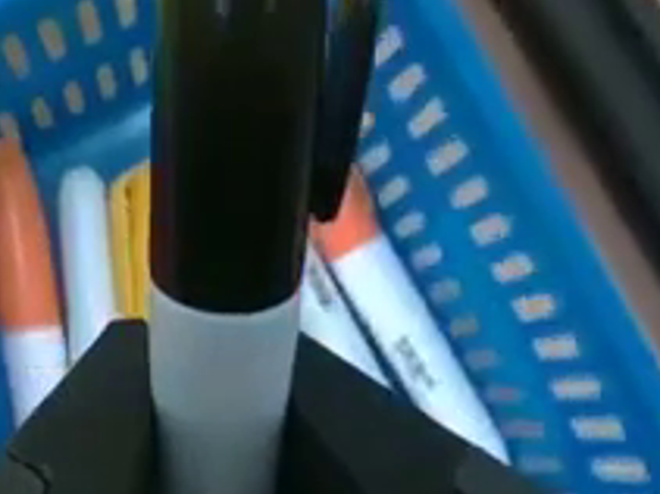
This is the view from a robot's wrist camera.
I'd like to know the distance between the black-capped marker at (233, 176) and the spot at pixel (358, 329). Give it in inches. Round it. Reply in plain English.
About 5 in, straight-line.
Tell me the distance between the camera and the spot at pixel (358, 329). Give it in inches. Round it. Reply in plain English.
Roughly 8 in.
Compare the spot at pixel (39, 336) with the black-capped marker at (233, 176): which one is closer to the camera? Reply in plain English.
The black-capped marker at (233, 176), I think.
